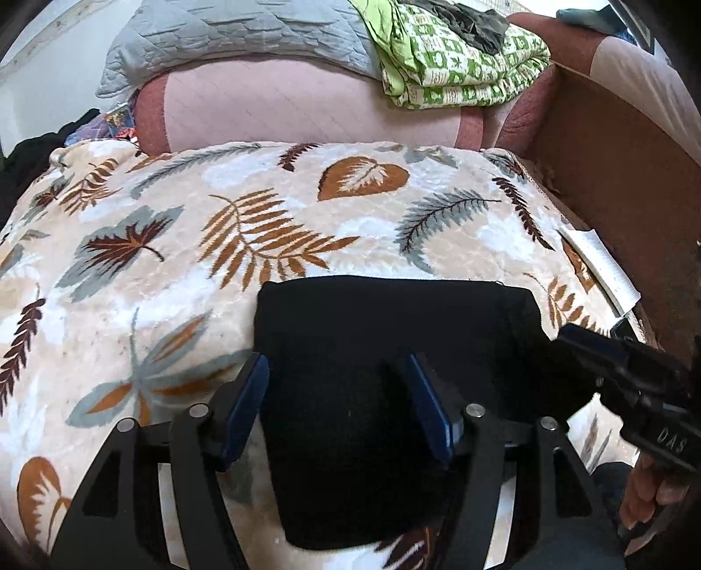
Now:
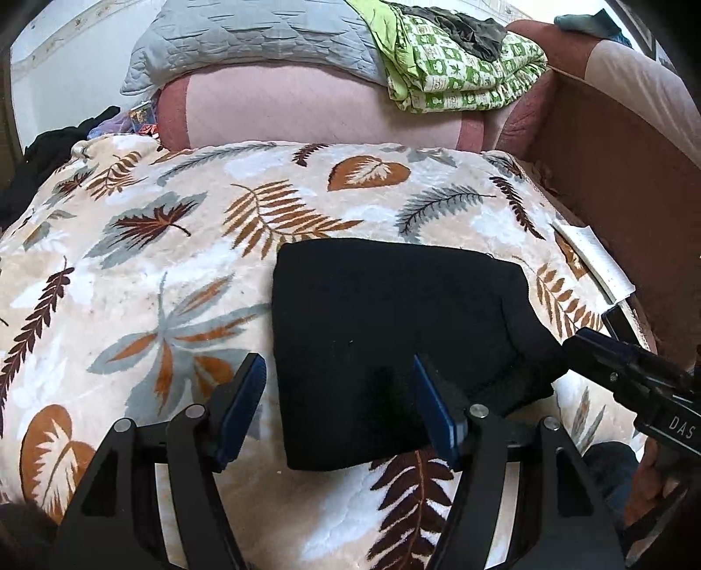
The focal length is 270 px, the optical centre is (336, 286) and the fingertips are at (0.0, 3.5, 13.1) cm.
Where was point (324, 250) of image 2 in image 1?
[314, 290]
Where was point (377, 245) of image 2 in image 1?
[374, 282]
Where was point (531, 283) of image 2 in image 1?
[543, 306]
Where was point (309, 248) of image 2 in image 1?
[295, 287]
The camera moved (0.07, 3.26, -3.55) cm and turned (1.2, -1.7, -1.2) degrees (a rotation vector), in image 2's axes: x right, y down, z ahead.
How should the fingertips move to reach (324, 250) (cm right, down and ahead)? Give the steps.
In image 1: (314, 290)
Lens distortion: small
With the camera's turn undone = (314, 290) rotated by (-1.2, 1.7, 1.2) degrees = (322, 295)
Shift in y = 295 - 250 = 45 px
Pixels from centre = 295 - 286 = 9 px
Depth = (focal length * move down - pixels from centre * move ahead) / shift = (270 * 3.26 - 9 * (-3.55)) / 45 = (880.2 - (-31.95)) / 45 = 912.15 / 45 = 20.3 cm
Right of the camera = (x - centre x) * depth / focal length = (324 - 336) * 20.3 / 270 = -0.9 cm
Down from the camera = (y - centre y) * depth / focal length = (250 - 286) * 20.3 / 270 = -2.7 cm
Offset = (right, down, depth) - fingertips = (-0.9, -2.7, 20.3) - (0.0, 3.5, 13.1) = (-0.9, -6.2, 7.2) cm
If I closed now, would that point be between the fingertips? no
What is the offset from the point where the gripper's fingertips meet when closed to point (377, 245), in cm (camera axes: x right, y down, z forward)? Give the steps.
In image 1: (374, 282)
Lens distortion: small
With the camera's turn undone = (374, 282) rotated by (-1.2, 1.7, 1.2) degrees = (382, 289)
Shift in y = 289 - 245 = 44 px
Pixels from centre = 289 - 286 = 3 px
Depth = (focal length * move down - pixels from centre * move ahead) / shift = (270 * 3.26 - 3 * (-3.55)) / 44 = (880.2 - (-10.65)) / 44 = 890.85 / 44 = 20.2 cm
Right of the camera = (x - centre x) * depth / focal length = (377 - 336) * 20.2 / 270 = 3.1 cm
Down from the camera = (y - centre y) * depth / focal length = (245 - 286) * 20.2 / 270 = -3.1 cm
Offset = (right, down, depth) - fingertips = (3.1, -3.1, 20.2) - (0.0, 3.5, 13.1) = (3.1, -6.6, 7.1) cm
If I closed now, would that point be between the fingertips? no
